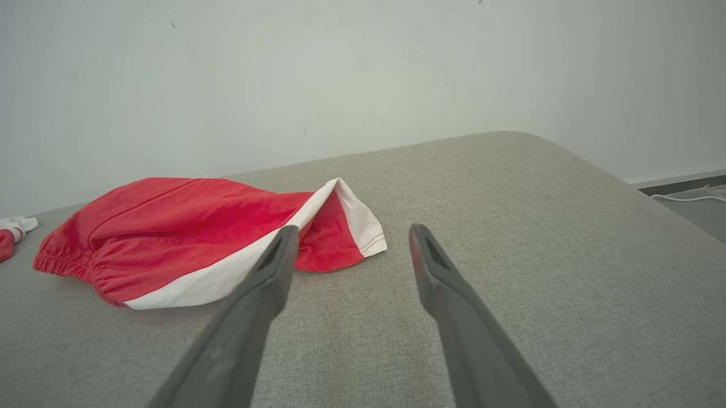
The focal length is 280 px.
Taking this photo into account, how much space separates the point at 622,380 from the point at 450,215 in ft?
0.572

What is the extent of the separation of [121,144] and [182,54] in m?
0.247

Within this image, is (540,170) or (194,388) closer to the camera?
(194,388)

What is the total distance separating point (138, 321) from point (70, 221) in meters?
0.124

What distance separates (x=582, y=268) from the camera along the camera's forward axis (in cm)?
22.4

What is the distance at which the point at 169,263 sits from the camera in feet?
0.769

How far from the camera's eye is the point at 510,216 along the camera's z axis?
0.920 feet

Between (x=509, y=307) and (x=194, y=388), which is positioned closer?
(x=194, y=388)

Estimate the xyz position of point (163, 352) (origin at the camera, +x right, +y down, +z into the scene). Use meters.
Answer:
(-0.149, 0.113, 0.205)

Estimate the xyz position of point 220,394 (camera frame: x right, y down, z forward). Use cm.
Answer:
(-2.8, 3.8, 5.4)

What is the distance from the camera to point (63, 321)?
0.768ft

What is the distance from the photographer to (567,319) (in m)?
0.194

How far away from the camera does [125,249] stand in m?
0.235

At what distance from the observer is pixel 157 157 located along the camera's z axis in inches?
23.52

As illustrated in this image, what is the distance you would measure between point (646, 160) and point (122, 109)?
1.244 metres

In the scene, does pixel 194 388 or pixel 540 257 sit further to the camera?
pixel 540 257

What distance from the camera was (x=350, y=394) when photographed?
0.175m
